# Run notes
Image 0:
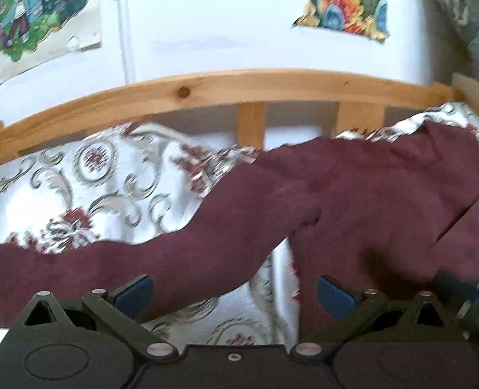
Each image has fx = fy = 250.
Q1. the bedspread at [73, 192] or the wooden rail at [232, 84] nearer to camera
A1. the bedspread

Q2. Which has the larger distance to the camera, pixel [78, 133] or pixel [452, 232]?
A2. pixel [78, 133]

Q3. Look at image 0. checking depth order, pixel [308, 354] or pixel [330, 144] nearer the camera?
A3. pixel [308, 354]

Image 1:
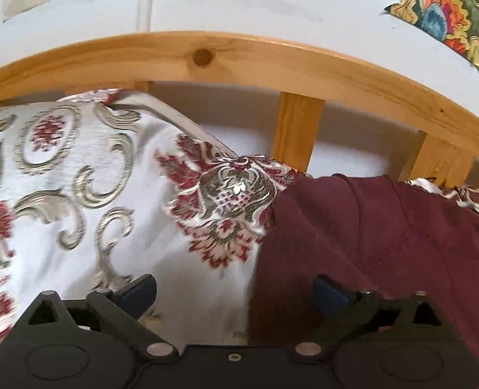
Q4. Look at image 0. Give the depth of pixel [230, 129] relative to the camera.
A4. 17 inches

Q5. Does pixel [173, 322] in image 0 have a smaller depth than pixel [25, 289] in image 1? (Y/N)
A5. N

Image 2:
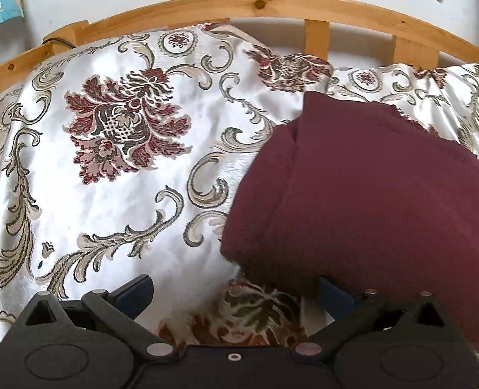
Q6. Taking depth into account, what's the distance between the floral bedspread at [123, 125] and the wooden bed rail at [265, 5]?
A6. 13 inches

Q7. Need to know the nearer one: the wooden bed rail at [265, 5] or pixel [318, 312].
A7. pixel [318, 312]

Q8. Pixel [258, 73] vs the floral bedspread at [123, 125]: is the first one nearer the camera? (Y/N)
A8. N

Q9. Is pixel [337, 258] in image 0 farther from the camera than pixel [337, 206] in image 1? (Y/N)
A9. Y

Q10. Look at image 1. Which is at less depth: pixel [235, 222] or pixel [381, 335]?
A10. pixel [381, 335]

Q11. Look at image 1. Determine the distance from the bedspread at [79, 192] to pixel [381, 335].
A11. 9 inches

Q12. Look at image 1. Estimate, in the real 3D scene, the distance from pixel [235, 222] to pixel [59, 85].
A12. 11 inches

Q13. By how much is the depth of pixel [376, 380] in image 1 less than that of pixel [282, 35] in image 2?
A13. 15 inches

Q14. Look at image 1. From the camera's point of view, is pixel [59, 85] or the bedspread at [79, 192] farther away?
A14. pixel [59, 85]

